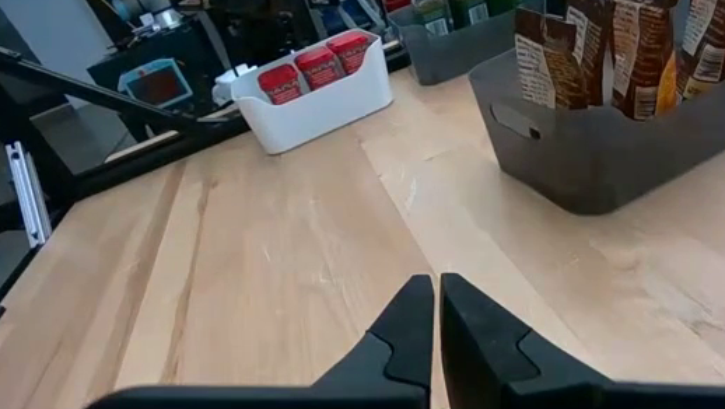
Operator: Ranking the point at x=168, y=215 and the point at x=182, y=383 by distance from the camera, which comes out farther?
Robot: The point at x=168, y=215.
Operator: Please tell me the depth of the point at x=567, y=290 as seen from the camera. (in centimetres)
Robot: ~25.1 cm.
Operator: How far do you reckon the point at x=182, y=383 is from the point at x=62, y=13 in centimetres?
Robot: ~486.5 cm.
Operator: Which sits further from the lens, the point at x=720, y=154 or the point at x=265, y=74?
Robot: The point at x=265, y=74.
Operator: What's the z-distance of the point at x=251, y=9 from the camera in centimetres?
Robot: ~49.2 cm.
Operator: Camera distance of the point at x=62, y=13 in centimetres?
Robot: ~409.2 cm.
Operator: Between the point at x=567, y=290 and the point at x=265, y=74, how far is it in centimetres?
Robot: ~44.3 cm.
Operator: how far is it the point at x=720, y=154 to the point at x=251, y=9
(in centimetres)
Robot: ~44.8 cm.
